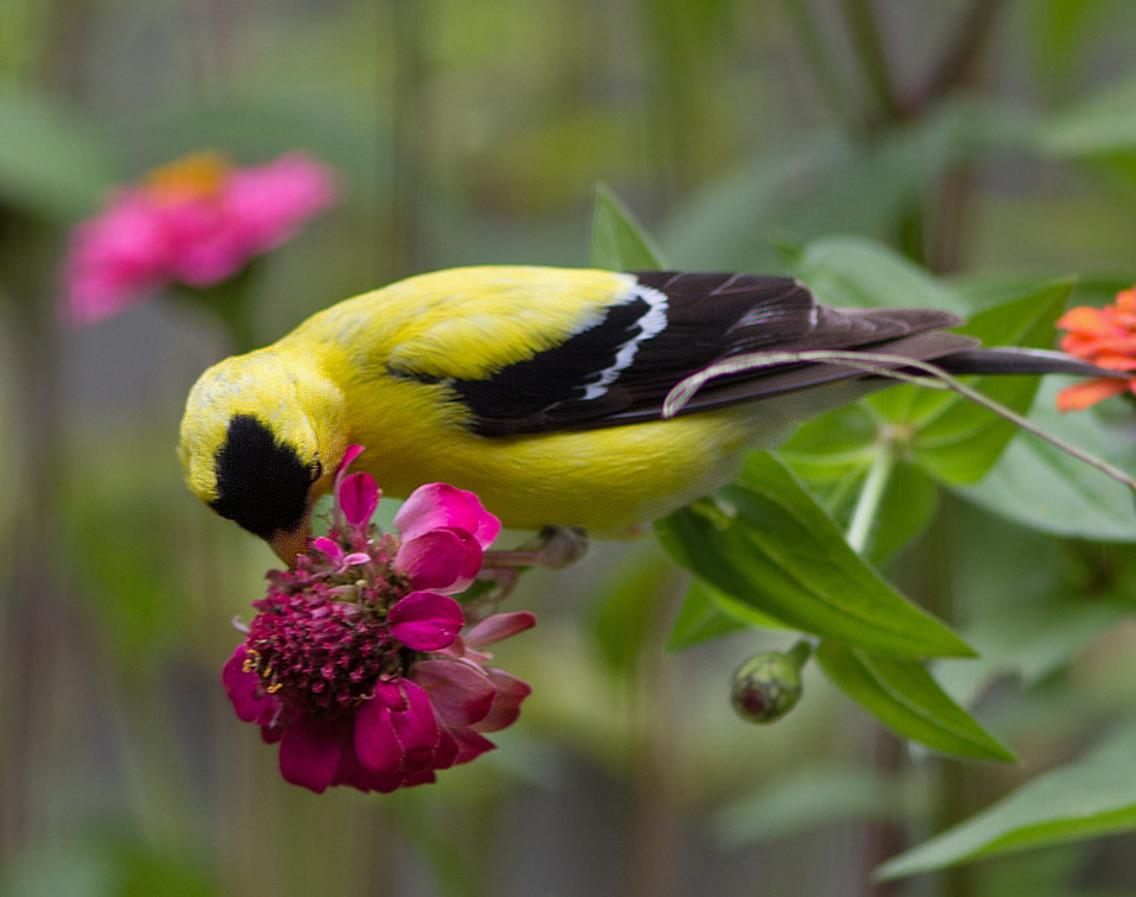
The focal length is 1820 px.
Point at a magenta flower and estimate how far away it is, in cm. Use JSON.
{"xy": [378, 647], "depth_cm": 22.2}
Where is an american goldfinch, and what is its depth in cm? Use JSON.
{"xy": [536, 392], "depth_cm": 25.2}
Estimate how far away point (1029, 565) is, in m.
0.30
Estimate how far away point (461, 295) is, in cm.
25.7
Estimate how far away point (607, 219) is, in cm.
26.6
